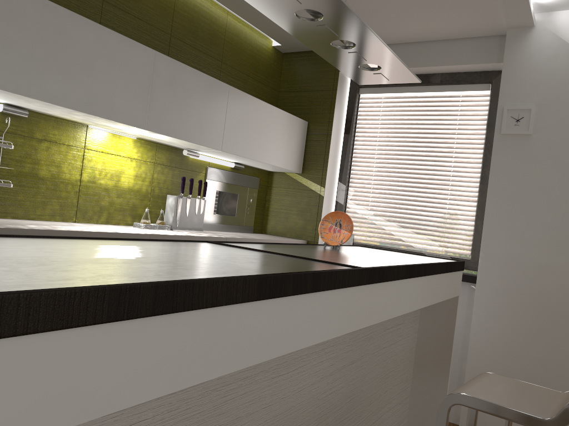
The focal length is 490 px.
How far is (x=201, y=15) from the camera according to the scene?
3.38 m

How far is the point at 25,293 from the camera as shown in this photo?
60 centimetres

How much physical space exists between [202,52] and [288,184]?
130 cm

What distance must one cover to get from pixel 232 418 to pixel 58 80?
5.46ft

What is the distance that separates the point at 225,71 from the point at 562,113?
2.28 m

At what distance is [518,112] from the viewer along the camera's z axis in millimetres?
3158

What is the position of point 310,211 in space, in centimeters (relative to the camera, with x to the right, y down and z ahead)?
(21, -1, 404)

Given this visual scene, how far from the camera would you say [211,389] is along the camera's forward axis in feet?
4.19

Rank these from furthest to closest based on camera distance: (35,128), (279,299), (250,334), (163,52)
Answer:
1. (163,52)
2. (35,128)
3. (279,299)
4. (250,334)

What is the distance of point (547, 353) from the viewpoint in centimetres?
300

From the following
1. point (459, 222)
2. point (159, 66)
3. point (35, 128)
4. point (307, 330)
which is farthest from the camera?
point (459, 222)

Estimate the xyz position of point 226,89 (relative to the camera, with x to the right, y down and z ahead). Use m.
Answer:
(-0.37, -0.80, 3.17)

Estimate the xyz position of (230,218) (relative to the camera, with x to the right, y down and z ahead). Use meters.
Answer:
(-0.42, 0.05, 3.86)

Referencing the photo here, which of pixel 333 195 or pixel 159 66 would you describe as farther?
pixel 333 195

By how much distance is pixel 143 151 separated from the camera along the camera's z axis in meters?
3.07

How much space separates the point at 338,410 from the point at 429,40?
2.74 metres

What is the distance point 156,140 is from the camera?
305cm

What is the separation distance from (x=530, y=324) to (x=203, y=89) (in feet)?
8.13

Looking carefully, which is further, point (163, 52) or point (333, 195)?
point (333, 195)

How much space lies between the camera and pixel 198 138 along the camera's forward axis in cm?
300

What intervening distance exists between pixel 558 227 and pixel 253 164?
2135 millimetres

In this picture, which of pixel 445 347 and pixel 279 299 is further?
pixel 445 347

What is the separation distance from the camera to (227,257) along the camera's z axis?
140cm
